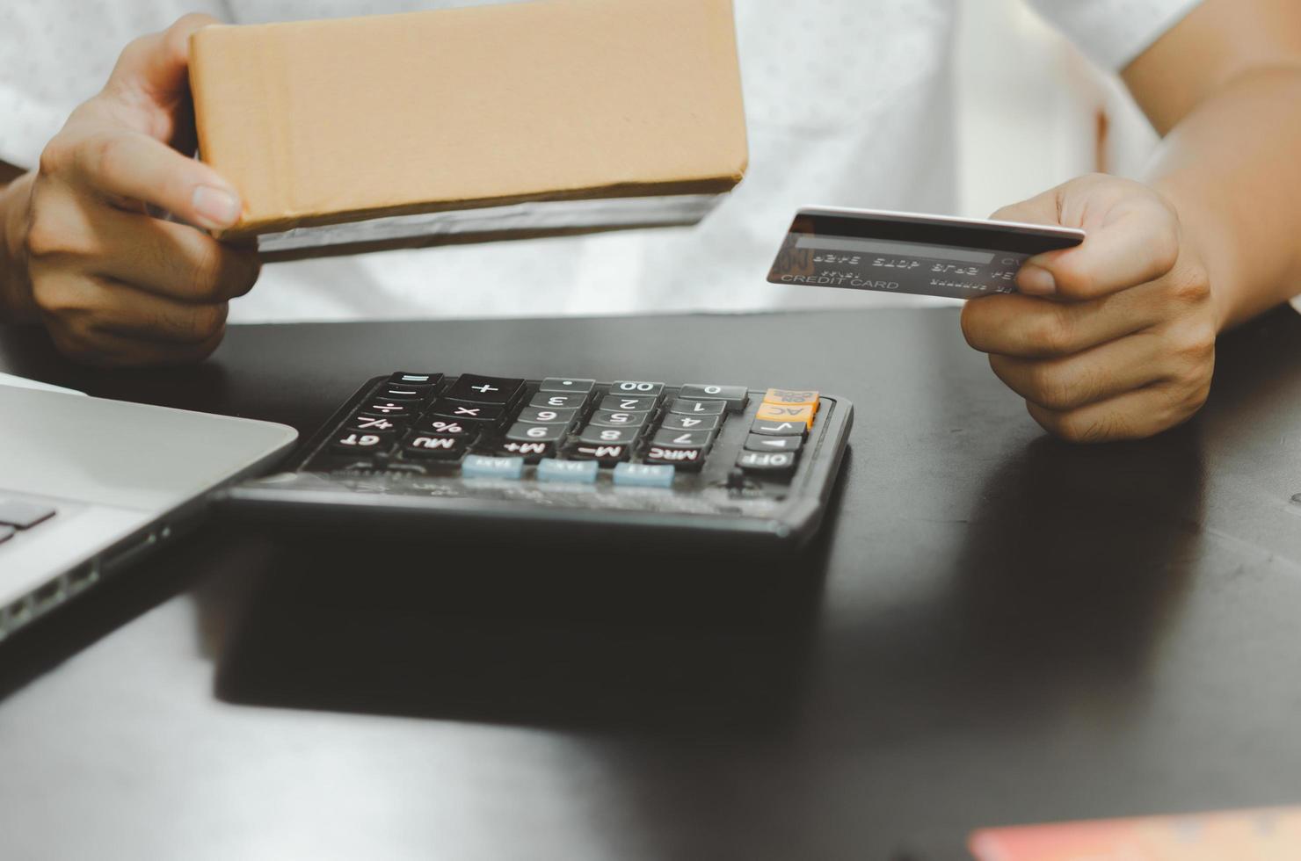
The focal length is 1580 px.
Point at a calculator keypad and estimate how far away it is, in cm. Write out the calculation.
Pixel: (570, 430)
Edge pixels: (336, 430), (808, 430)
Size in pixels = 808 − 336 = 472 px
True size ≈ 12.6 cm
Depth = focal length × true size / size in pixels = 1580 × 12.6 / 472 = 42.2 cm
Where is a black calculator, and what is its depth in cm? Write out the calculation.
Pixel: (568, 459)
Edge pixels: (229, 490), (843, 454)
Size in pixels = √((843 − 229)² + (490 − 454)²) = 615 px
True size ≈ 15.6 cm
Depth = focal length × true size / size in pixels = 1580 × 15.6 / 615 = 40.1 cm
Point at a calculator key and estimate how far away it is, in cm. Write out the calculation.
Pixel: (485, 389)
Edge pixels: (447, 389), (522, 389)
Size in pixels = 522 − 447 = 75 px
True size ≈ 2.1 cm
Depth = focal length × true size / size in pixels = 1580 × 2.1 / 75 = 44.2 cm
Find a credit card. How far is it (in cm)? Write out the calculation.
Pixel: (911, 251)
Edge pixels: (778, 251), (1083, 241)
Size in pixels = √((1083 − 778)² + (251 − 241)²) = 305 px
True size ≈ 8.1 cm
Depth = focal length × true size / size in pixels = 1580 × 8.1 / 305 = 42.0 cm
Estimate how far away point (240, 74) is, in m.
0.429
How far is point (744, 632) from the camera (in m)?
0.365
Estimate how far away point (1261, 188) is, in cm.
59.1
